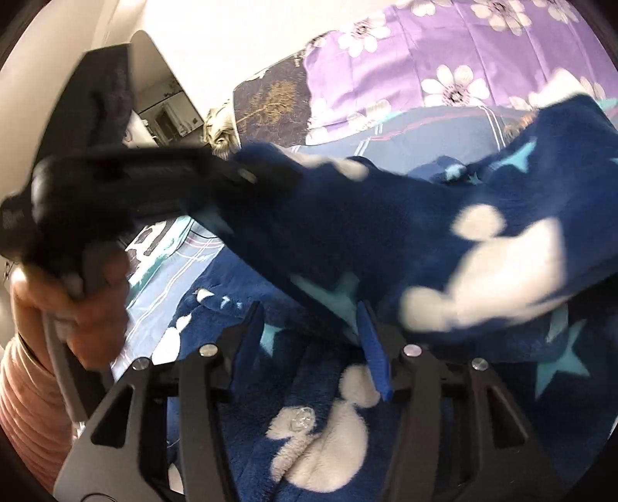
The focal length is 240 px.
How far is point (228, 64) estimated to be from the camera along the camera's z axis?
111.7 centimetres

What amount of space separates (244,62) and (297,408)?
1560 mm

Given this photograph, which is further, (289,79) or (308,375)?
(289,79)

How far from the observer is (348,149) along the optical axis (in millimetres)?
542

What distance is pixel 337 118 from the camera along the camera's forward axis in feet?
2.707

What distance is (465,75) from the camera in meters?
0.498

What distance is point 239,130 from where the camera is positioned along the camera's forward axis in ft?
3.859

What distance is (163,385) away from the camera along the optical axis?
6.3 cm

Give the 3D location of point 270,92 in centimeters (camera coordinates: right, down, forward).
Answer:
(-19.1, -76.7, 100.2)

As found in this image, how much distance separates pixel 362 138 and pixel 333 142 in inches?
5.28

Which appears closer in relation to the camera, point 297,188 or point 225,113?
point 297,188

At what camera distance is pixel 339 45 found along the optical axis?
733 mm

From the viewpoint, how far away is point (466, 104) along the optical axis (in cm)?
52.5

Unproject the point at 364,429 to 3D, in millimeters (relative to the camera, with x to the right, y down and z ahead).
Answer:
(29, 98, 96)

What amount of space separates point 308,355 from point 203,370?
0.290 ft

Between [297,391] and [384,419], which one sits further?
[297,391]

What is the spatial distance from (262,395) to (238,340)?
0.075m

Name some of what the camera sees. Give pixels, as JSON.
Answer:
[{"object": "garment", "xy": [386, 232]}]
